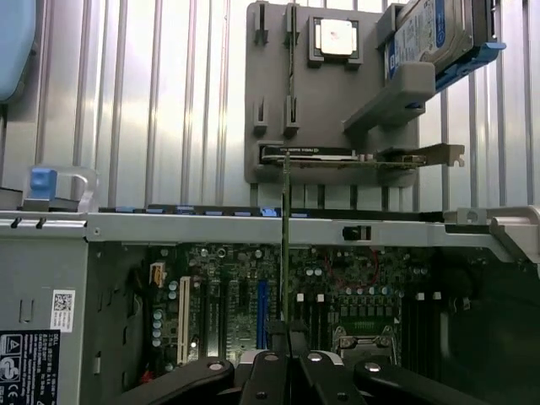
Q1. Order the spot at [202, 147] and the expansion card at [337, 156] by distance to the camera: which is closest?
A1. The expansion card at [337, 156].

Q2. I need to know which is nearer the camera, the spot at [337, 72] or the spot at [89, 264].
A2. The spot at [89, 264].

Q3. Can you measure the spot at [337, 72] to the expansion card at [337, 156]?
A3. 14.1cm.

Q4. Say the depth of the spot at [21, 48].
A4. 33.4cm.

Q5. Measure the straight-line distance from the spot at [36, 137] to the spot at [382, 126].
A5. 39.5cm.

Q6. Is it more than 70cm from the camera to the spot at [36, 137]? Return a boolean.
A6. False

Q7. Compute the norm of the vector from the spot at [169, 116] to the spot at [21, 48].
A7. 15.6cm.

Q8. So how far away from us is the spot at [169, 116] in this picture?
A8. 38.0cm.

